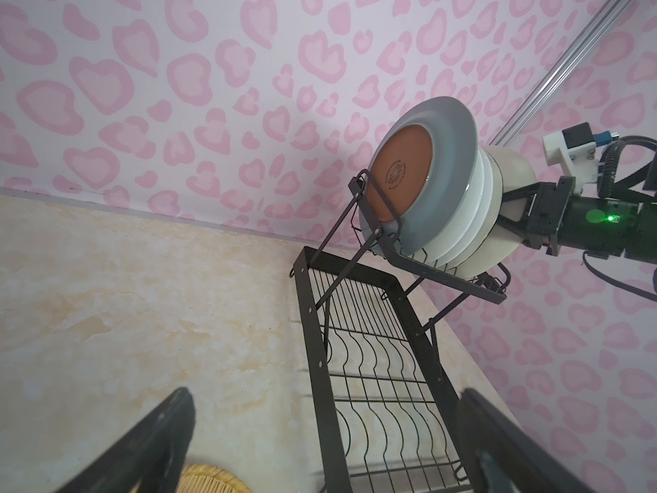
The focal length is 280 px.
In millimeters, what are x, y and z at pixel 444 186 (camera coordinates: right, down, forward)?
(135, -65, 325)

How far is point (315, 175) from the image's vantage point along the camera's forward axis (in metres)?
0.657

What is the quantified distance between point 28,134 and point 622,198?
773mm

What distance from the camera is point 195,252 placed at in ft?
1.691

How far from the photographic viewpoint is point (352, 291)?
664 mm

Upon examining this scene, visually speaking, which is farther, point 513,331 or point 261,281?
point 513,331

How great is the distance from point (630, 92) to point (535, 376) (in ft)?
2.175

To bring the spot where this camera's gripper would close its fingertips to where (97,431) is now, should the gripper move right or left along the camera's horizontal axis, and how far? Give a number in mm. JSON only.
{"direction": "left", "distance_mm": 236}

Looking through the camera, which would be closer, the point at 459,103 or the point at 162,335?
the point at 459,103

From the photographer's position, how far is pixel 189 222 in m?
0.567

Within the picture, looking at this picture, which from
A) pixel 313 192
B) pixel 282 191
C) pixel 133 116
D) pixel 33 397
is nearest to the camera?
pixel 33 397

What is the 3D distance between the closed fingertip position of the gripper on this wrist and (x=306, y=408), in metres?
0.370

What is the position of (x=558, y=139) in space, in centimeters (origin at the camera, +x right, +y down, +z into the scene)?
(28.9, -12.7, 35.3)

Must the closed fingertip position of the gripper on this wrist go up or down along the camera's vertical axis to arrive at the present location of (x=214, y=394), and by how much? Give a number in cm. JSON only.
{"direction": "down", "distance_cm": 13.3}

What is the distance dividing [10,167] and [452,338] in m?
0.990

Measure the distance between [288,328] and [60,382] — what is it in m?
0.306

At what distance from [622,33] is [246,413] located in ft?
3.565

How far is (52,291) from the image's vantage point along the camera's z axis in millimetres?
344

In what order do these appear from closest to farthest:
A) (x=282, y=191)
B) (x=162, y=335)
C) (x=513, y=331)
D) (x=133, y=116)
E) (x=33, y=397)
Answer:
1. (x=33, y=397)
2. (x=162, y=335)
3. (x=133, y=116)
4. (x=282, y=191)
5. (x=513, y=331)

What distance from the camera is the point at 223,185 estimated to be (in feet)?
1.894

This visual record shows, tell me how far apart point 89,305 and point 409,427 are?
513 millimetres

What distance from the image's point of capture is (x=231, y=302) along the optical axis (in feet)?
1.570

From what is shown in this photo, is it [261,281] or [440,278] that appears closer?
[440,278]

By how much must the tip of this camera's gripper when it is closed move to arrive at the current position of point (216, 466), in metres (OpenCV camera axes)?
(-0.126, 0.184, 0.218)

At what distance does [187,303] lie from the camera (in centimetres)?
43.3

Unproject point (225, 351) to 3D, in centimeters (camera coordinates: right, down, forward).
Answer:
(-15.5, 14.8, 41.2)

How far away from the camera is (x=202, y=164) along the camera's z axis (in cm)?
53.0
